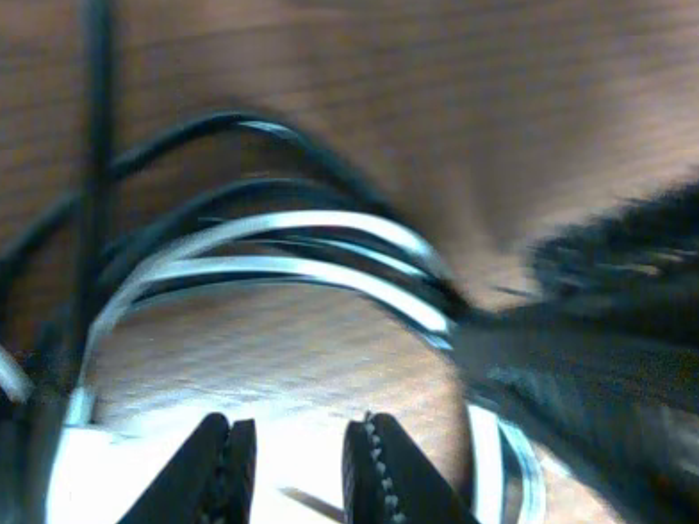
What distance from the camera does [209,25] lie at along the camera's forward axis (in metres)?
0.12

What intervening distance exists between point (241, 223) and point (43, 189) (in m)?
0.04

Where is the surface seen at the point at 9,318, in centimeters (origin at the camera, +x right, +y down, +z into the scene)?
(-7.0, 1.2, 11.3)

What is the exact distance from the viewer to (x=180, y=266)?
126 mm

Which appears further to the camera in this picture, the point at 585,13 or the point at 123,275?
the point at 585,13

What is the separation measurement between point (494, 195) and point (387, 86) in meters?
0.04

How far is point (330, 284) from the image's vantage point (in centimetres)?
14.0

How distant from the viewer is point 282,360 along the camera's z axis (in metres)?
0.14

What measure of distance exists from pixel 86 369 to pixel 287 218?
5.5 centimetres

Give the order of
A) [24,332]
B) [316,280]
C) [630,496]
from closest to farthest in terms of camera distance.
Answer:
1. [630,496]
2. [24,332]
3. [316,280]

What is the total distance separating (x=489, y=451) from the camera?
0.16m

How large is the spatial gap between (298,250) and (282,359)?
0.03 metres

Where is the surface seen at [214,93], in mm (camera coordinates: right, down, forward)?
(-30, -38, 127)

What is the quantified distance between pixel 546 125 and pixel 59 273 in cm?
13.0

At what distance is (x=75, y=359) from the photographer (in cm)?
11.8

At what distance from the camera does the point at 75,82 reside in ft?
0.38

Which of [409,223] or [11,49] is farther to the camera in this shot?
[409,223]

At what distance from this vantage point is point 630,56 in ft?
0.56

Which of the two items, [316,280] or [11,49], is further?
[316,280]

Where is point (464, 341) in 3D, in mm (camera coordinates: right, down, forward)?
(22, 15, 116)

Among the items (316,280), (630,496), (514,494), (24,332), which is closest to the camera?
(630,496)

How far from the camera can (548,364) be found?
0.09 meters
